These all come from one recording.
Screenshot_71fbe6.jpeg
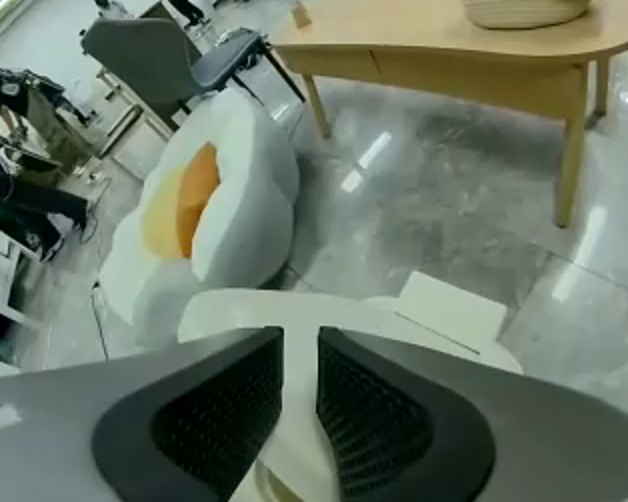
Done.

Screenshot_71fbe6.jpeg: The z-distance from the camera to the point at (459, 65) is 41.8 centimetres.
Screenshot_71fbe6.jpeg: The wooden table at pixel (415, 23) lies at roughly 45.5 centimetres from the camera.
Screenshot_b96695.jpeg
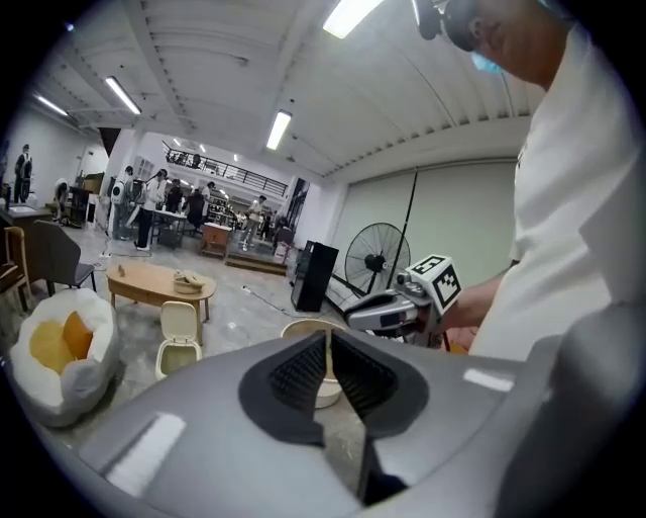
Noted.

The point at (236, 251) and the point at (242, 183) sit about 265.3 centimetres from each other.
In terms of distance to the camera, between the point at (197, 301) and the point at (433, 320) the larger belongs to the point at (197, 301).
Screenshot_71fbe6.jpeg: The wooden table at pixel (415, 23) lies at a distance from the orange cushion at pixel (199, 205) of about 61.3 centimetres.
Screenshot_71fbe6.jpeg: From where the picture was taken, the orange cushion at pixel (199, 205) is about 67.5 centimetres away.
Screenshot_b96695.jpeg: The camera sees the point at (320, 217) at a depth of 392.0 centimetres.
